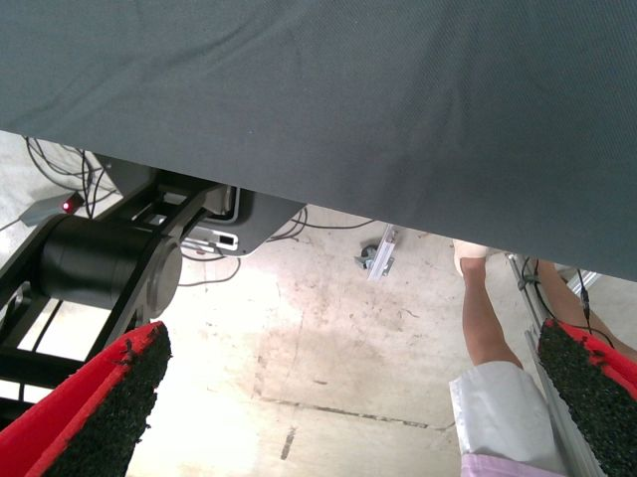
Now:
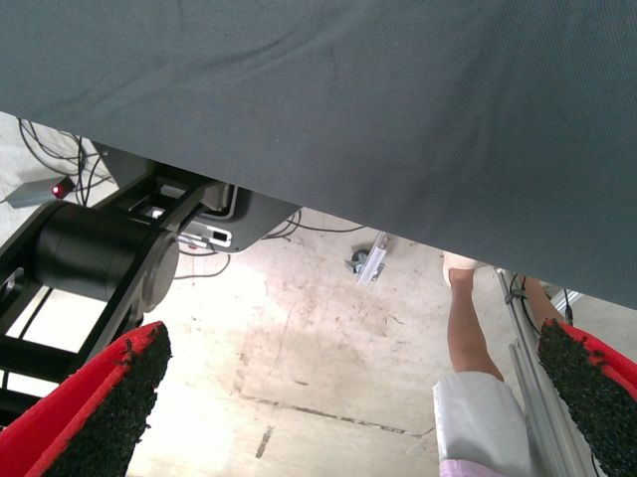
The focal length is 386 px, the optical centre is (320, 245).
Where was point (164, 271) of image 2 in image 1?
[168, 277]
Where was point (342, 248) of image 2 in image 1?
[351, 245]
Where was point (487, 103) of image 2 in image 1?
[456, 76]
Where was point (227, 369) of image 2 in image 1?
[246, 372]
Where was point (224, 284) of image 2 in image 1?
[236, 288]
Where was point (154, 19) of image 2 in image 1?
[114, 18]
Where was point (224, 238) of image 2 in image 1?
[231, 242]
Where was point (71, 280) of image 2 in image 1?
[77, 291]
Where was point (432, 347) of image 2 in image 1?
[449, 339]
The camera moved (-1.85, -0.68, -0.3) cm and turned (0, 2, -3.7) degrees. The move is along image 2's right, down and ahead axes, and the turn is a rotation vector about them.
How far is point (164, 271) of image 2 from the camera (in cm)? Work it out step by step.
In image 1: (168, 277)
Lens distortion: small
Without the rotation = (168, 277) rotated by (0, -2, 3.7) degrees = (150, 267)
Disparity in x = 150 - 164 = -14 px
Pixels from centre = 150 - 320 = -170 px
Depth = (focal length * move right - pixels from centre * move ahead) / disparity = (386 * (-1.85) - (-170) * (-0.3)) / (-14) = (-714.1 - 51) / (-14) = -765.1 / (-14) = 54.6 cm
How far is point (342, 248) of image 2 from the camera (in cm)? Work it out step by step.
In image 1: (351, 245)
Lens distortion: small
Without the rotation = (351, 245) rotated by (0, -2, 3.7) degrees = (337, 247)
Disparity in x = 337 - 342 = -5 px, too small to triangulate
Estimated depth ~ 141.3 cm
